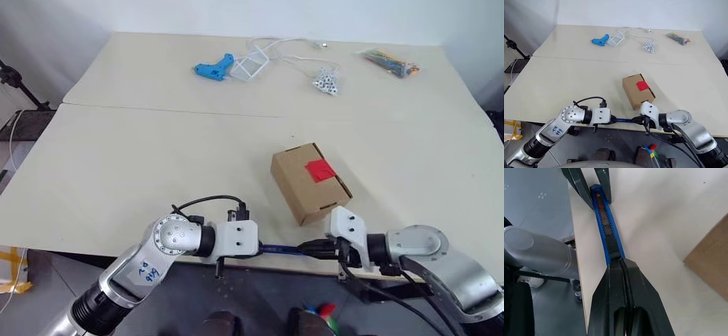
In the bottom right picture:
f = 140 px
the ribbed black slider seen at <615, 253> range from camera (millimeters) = 102
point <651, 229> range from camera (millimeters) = 131
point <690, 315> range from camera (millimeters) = 98
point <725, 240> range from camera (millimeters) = 74
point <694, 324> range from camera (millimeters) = 95
